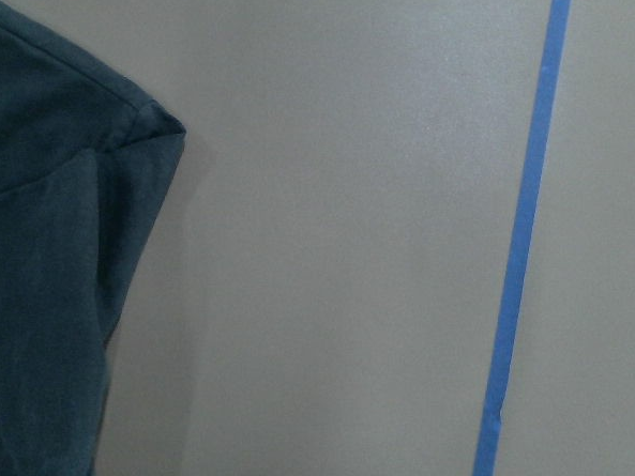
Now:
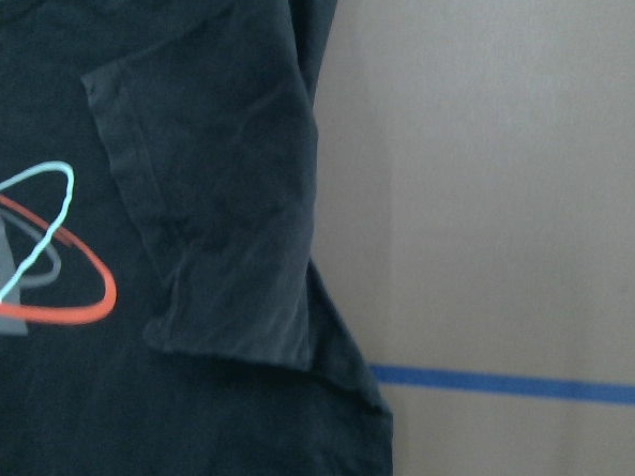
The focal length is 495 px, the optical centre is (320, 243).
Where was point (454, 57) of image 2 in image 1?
[260, 357]
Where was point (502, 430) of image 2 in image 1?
out of view
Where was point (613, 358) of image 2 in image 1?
out of view
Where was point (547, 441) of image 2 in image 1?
out of view
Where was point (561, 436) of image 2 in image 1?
out of view
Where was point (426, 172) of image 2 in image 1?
out of view
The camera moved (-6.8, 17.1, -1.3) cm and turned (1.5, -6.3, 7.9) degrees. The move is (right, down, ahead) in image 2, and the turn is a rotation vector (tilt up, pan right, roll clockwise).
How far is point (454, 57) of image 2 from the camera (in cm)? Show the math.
Same point in image 1: (260, 357)
Lens distortion: small
With the camera's turn undone = (260, 357) rotated by (-1.5, 6.3, -7.9) degrees = (331, 373)
Disparity in y = 373 − 57 = 316 px
Pixels from centre = 373 − 243 = 130 px
Depth = (focal length × move down − pixels from centre × move ahead) / disparity = (495 × 17.1 − 130 × (-1.3)) / 316 = (8464.5 − (-169)) / 316 = 8633.5 / 316 = 27.3 cm
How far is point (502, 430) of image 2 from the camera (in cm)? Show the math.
Same point in image 1: out of view, so can't triangulate
Depth by eye ≈ 24.5 cm
